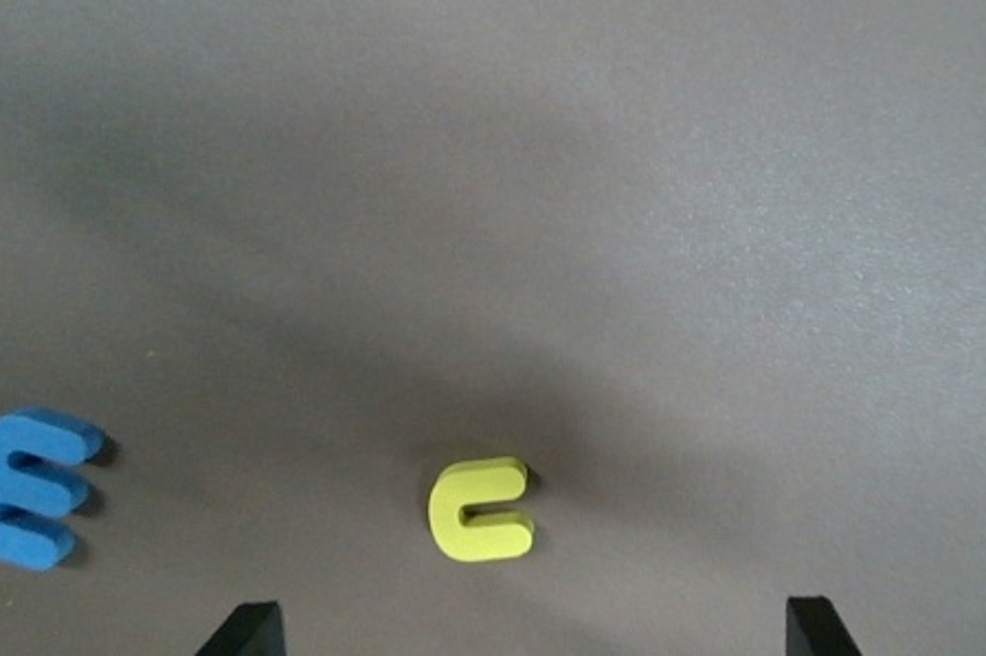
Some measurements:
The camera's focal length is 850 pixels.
**Question:** From where this photo was taken, how far away is the yellow letter? In inches, please. Roughly is fine.
**Answer:** Approximately 8 inches

**Question:** Tell me if the yellow letter would slide into a 2 inches opening without touching the sides.
**Answer:** Yep

